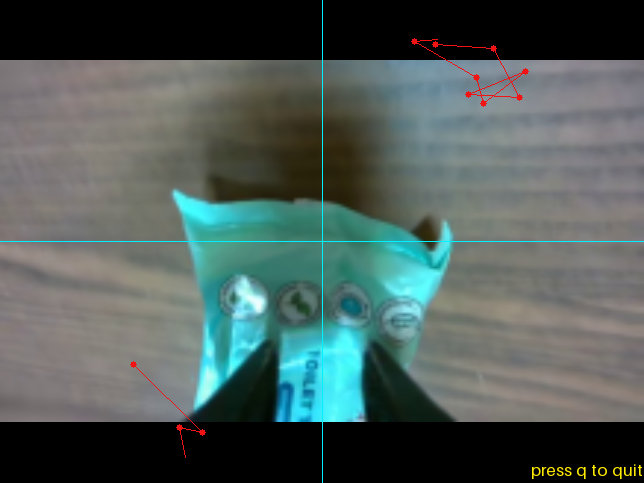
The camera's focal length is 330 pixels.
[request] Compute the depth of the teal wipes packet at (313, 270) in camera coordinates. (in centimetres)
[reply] 9.0 cm
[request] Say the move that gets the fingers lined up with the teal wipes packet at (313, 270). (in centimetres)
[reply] left 0.1 cm and up 2.6 cm
